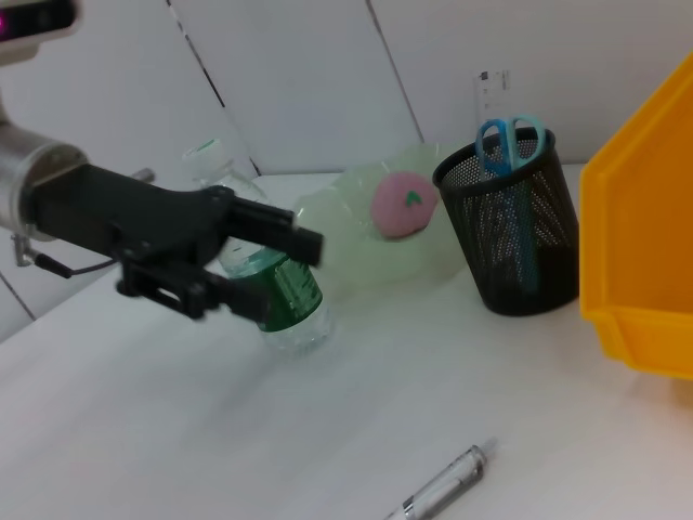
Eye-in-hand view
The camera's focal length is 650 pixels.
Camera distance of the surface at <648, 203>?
approximately 350 millimetres
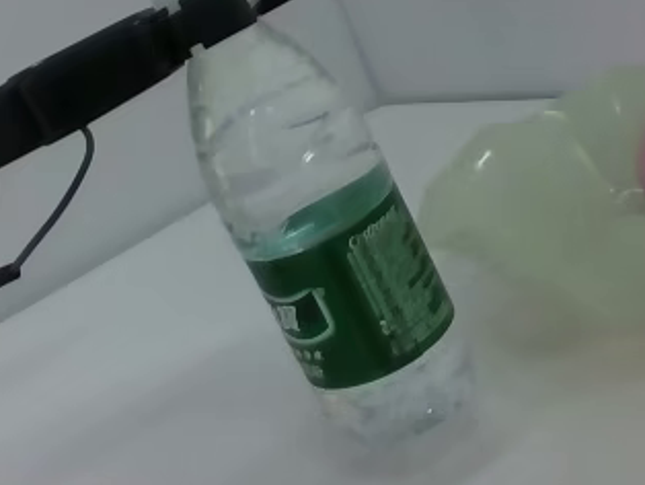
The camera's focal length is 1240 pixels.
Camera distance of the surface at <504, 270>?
approximately 584 millimetres
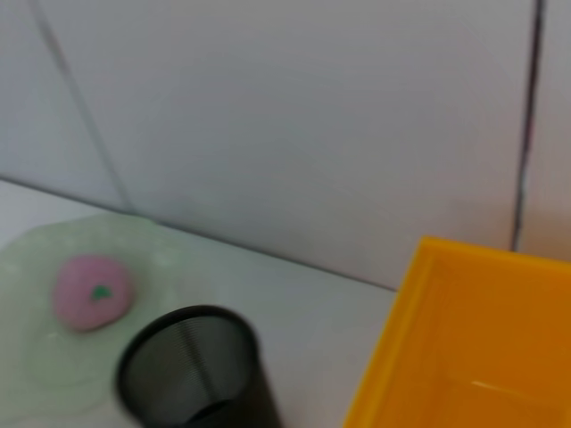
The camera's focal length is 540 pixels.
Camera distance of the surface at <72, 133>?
approximately 564 millimetres
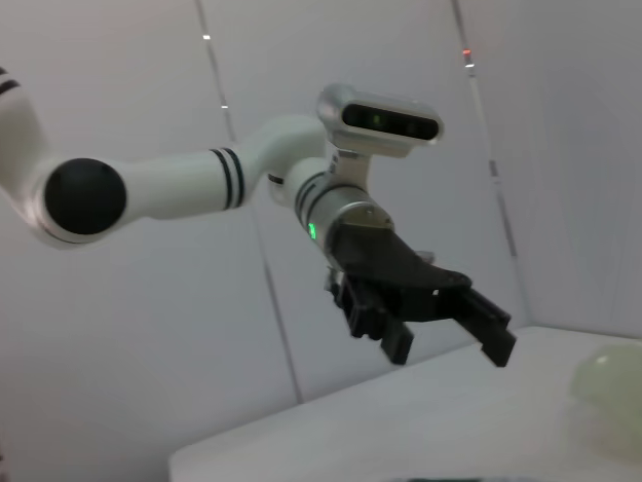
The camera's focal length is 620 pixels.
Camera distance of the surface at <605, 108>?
approximately 763 millimetres
